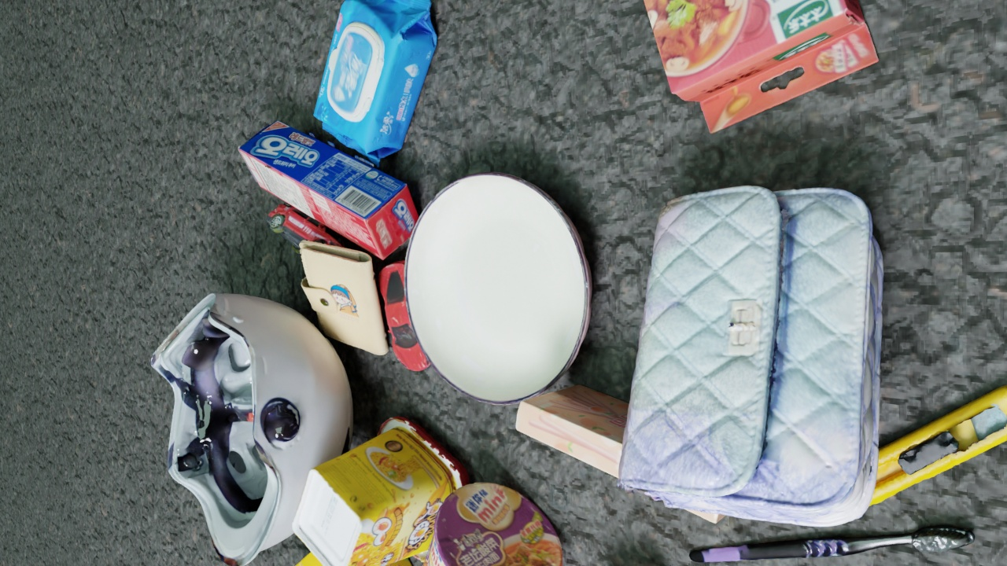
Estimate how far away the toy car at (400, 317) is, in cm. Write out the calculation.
Edge pixels: (387, 264), (415, 371)
True size parallel to the image plane: about 10.4 cm
Apparent size = sqrt((415 - 387)^2 + (371 - 264)^2) = 111 px
Focal length: about 720 px
Distance = focal length * true size / apparent size = 720 * 10.4 / 111 = 67.5 cm
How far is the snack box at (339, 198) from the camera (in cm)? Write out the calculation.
Edge pixels: (248, 139), (410, 236)
True size parallel to the image plane: about 18.3 cm
Apparent size = sqrt((410 - 248)^2 + (236 - 139)^2) = 189 px
Distance = focal length * true size / apparent size = 720 * 18.3 / 189 = 69.7 cm
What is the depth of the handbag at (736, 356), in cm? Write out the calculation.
Edge pixels: (751, 187), (751, 519)
True size parallel to the image plane: about 19.5 cm
Apparent size = 519 - 187 = 332 px
Distance = focal length * true size / apparent size = 720 * 19.5 / 332 = 42.3 cm
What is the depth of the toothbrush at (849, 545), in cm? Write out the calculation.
Edge pixels: (693, 561), (974, 536)
True size parallel to the image plane: about 18.7 cm
Apparent size = sqrt((974 - 693)^2 + (561 - 536)^2) = 282 px
Distance = focal length * true size / apparent size = 720 * 18.7 / 282 = 47.7 cm
